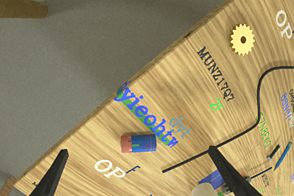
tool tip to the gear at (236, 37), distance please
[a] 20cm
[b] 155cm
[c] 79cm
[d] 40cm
a
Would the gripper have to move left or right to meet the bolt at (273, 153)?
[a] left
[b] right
b
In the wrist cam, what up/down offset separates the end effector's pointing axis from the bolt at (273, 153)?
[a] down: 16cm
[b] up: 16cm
a
